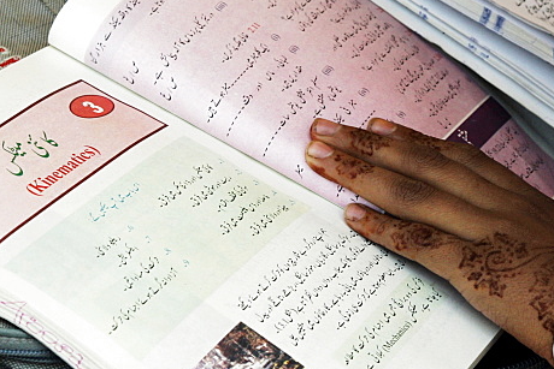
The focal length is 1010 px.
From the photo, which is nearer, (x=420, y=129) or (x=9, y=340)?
(x=9, y=340)

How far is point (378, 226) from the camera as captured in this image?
0.67m

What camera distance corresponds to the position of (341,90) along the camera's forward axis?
750mm

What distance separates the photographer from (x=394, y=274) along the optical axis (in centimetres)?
66

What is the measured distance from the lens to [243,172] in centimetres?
70

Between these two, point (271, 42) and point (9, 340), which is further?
point (271, 42)

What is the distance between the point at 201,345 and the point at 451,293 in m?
0.17

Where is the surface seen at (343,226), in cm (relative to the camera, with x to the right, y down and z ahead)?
(5, 3, 68)

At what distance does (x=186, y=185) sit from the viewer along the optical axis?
0.68m

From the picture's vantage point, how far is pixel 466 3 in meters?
0.77

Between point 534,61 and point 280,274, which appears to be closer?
point 280,274

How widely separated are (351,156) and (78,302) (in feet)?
0.69

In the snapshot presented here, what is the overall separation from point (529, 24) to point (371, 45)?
0.12 meters

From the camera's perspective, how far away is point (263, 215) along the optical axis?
0.67m

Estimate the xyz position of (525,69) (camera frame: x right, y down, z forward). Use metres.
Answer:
(0.19, -0.09, 0.76)

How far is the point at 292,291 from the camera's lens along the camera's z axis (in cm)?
63

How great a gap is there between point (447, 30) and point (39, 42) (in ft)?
1.05

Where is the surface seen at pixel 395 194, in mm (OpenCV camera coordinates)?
(80, 7, 682)

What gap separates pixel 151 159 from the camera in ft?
2.28

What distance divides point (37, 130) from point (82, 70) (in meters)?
0.08

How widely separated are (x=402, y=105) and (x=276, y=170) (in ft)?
0.39
